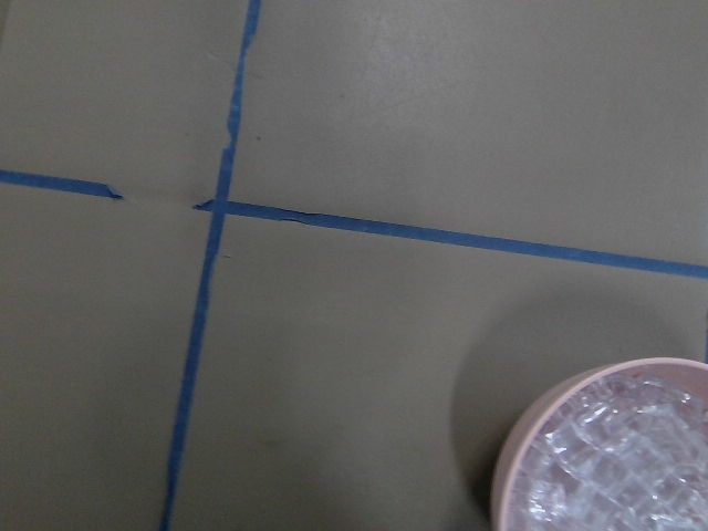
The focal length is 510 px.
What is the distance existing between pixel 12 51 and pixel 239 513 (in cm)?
39.3

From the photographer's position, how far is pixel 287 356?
1.269ft

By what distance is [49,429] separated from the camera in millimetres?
371

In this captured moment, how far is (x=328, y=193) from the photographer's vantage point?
399 millimetres

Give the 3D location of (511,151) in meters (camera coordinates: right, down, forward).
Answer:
(0.126, -0.091, 0.412)

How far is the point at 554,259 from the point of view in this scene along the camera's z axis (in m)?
0.41

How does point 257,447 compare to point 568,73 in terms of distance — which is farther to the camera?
point 568,73

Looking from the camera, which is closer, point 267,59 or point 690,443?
point 690,443

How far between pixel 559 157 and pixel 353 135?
0.17 meters

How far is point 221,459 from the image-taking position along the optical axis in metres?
0.38

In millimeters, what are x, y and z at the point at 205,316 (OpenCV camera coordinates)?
(-113, 40, 385)

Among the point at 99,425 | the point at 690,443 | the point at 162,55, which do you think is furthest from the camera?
the point at 162,55

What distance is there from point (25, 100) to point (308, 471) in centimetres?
35.5

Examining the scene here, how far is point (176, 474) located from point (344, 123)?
0.29 m

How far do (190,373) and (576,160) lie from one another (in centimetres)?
34.6

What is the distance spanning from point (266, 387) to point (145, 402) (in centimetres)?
8.9

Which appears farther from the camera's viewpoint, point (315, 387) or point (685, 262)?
point (685, 262)

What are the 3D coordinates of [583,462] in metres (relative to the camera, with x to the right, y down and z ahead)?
(0.151, 0.132, 0.338)

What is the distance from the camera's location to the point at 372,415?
15.23 inches

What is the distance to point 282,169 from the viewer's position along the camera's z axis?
0.40 meters

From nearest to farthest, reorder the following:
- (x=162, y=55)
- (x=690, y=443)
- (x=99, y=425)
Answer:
1. (x=690, y=443)
2. (x=99, y=425)
3. (x=162, y=55)

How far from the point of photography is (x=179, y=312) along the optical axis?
0.38 m

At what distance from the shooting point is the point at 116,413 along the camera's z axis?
14.78 inches
